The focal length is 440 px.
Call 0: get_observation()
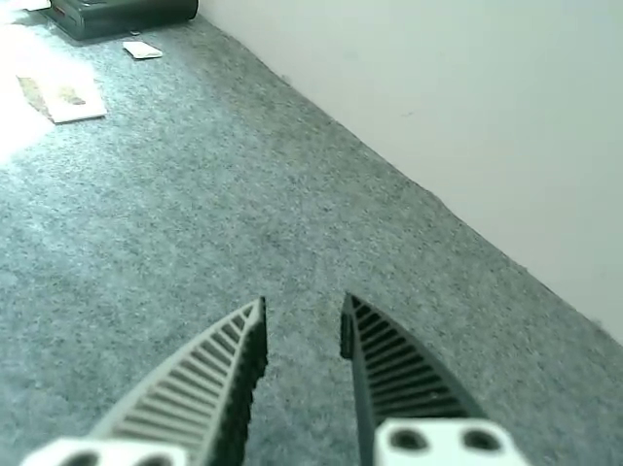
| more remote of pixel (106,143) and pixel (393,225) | pixel (393,225) |
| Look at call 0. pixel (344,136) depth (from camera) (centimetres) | 45 |
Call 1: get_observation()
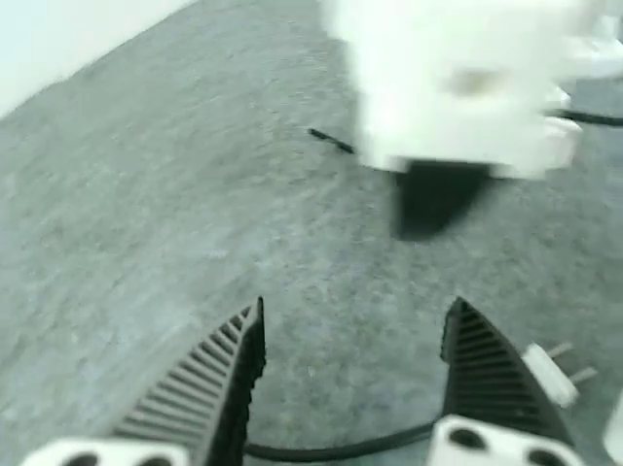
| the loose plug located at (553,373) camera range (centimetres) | 19 |
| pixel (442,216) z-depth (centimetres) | 13 |
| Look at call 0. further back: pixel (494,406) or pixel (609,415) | pixel (609,415) |
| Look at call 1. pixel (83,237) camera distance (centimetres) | 29 |
